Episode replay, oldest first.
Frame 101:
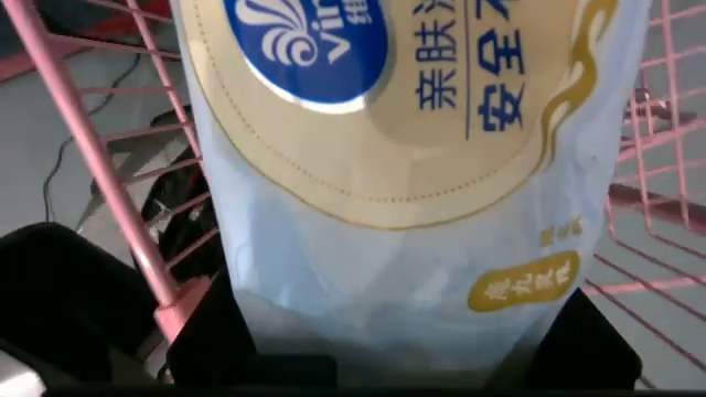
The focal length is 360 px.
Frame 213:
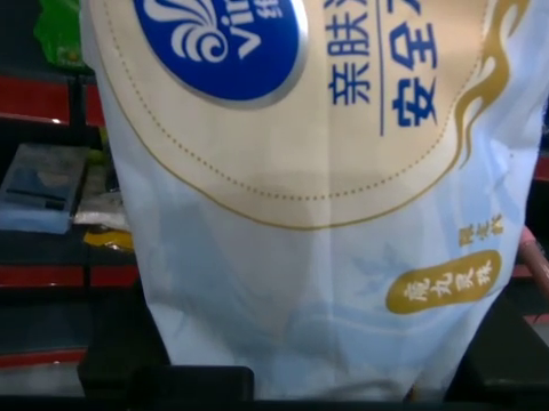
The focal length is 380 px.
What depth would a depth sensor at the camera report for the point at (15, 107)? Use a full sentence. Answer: The point at (15, 107) lies at roughly 0.349 m from the camera.
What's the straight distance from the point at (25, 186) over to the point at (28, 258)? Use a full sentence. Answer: The real-world distance between the point at (25, 186) and the point at (28, 258) is approximately 0.125 m.
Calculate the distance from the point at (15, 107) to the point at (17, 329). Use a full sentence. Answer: From the point at (15, 107) to the point at (17, 329) it is 0.778 m.
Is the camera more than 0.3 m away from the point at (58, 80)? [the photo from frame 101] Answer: No
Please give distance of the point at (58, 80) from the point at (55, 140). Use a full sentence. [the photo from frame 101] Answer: The real-world distance between the point at (58, 80) and the point at (55, 140) is approximately 1.077 m.
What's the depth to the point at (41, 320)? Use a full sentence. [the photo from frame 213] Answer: The z-distance from the camera to the point at (41, 320) is 0.918 m.
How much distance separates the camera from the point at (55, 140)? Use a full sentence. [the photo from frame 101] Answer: The camera sees the point at (55, 140) at a depth of 0.939 m.
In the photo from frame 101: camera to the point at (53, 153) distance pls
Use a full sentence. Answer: The point at (53, 153) lies at roughly 0.949 m from the camera.
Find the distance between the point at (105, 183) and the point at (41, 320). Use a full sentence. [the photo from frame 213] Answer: The straight-line distance between the point at (105, 183) and the point at (41, 320) is 0.489 m.
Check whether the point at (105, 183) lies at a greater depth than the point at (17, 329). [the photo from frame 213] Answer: No
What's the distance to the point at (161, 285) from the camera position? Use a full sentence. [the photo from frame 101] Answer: The z-distance from the camera to the point at (161, 285) is 0.155 m.
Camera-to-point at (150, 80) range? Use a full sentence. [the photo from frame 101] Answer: The camera depth at the point at (150, 80) is 0.862 m.
